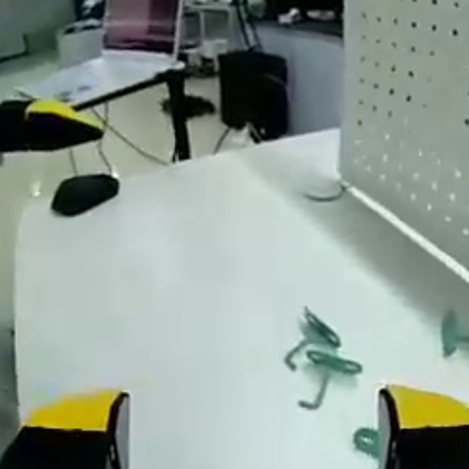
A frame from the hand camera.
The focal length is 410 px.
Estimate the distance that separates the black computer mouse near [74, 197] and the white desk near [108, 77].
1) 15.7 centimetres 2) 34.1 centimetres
2
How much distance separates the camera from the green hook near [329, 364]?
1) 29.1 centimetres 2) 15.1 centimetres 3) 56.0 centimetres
1
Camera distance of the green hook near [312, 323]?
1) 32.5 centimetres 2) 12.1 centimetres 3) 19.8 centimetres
1
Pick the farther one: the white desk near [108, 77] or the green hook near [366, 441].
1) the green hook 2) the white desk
2
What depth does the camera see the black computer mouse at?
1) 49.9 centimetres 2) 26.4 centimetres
1
